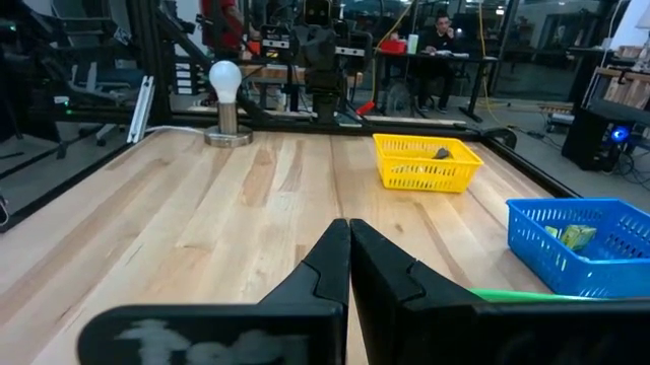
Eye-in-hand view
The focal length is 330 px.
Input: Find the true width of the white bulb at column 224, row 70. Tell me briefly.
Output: Best guess: 2.2 inches.
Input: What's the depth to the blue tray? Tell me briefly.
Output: 11.4 inches, roughly.
